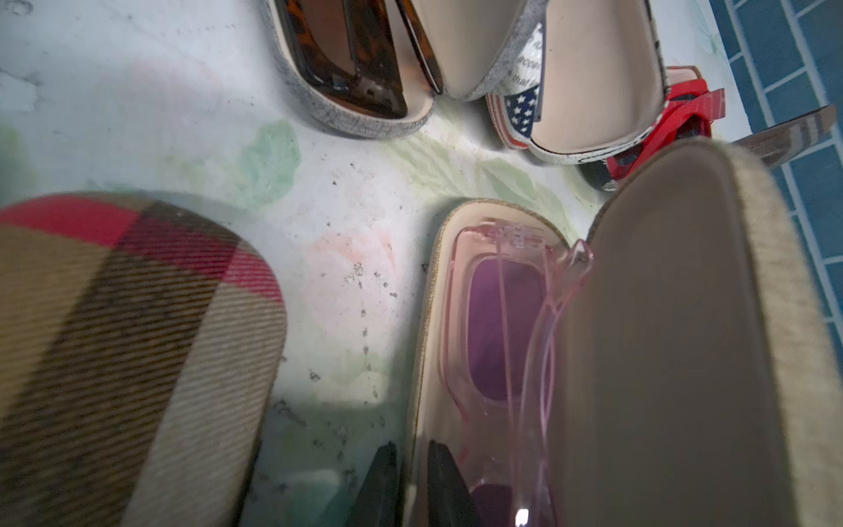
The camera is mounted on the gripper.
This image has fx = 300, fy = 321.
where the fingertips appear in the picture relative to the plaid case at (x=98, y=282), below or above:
below
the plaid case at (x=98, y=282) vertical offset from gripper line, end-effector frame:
2.5 in up
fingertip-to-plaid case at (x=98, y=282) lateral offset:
2.3 in to the left
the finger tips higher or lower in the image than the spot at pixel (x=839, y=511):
higher
